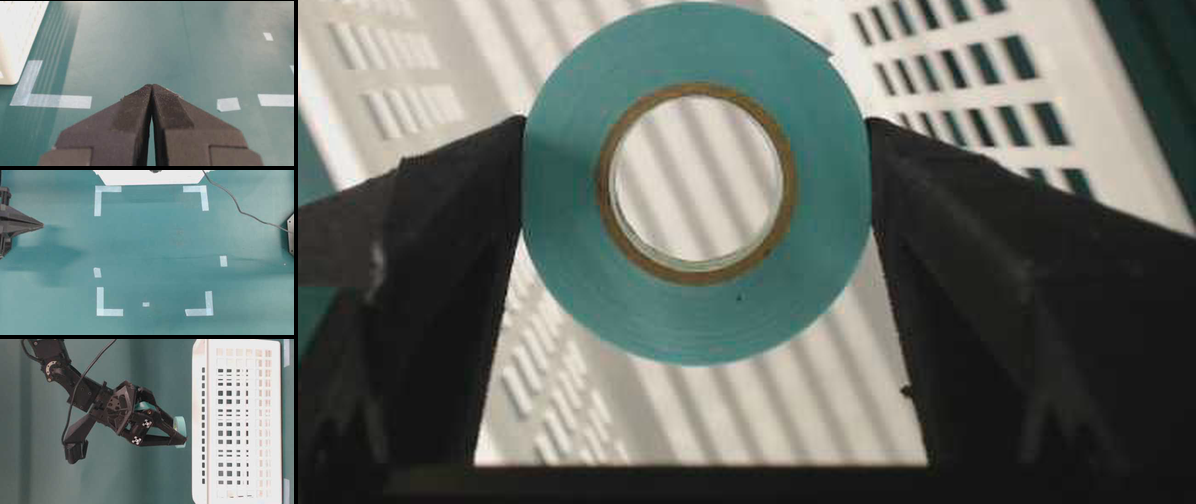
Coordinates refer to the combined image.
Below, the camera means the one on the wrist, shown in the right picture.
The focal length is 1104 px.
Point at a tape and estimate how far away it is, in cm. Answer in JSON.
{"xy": [699, 309], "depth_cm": 15.7}
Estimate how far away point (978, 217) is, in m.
0.110
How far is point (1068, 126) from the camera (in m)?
0.229
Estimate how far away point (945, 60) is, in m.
0.272
